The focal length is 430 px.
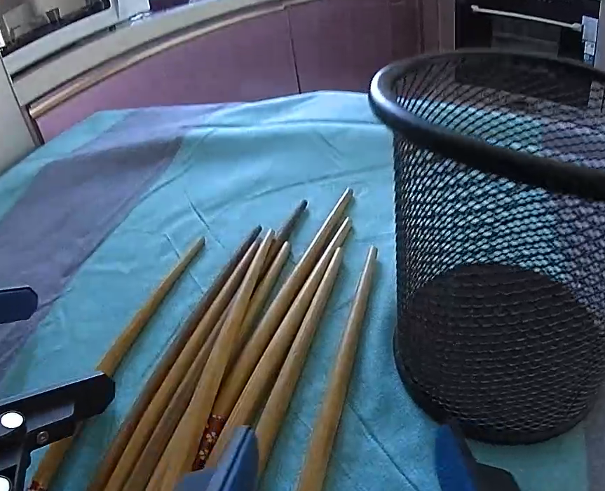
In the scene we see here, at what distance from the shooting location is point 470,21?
2.030m

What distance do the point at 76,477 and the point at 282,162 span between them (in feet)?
0.687

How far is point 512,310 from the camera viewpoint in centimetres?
8.9

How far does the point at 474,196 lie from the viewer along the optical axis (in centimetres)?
7.7

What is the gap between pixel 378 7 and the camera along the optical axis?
59.59 inches

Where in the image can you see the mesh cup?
(538, 265)

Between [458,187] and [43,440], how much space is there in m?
0.134

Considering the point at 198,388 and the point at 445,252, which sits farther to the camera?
the point at 198,388

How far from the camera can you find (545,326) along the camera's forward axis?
8.7 cm

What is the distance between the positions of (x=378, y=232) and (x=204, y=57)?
79.8 cm

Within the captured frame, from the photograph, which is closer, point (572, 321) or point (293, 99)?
point (572, 321)

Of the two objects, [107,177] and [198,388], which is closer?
[198,388]

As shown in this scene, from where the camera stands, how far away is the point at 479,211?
7.8cm

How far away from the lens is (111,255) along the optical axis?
0.753 ft

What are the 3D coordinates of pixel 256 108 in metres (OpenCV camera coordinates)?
(-0.039, -0.115, 0.346)

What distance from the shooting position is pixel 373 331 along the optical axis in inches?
6.20

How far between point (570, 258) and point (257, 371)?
0.110m

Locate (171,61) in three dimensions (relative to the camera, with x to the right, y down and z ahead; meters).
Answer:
(-0.261, -0.374, 0.777)
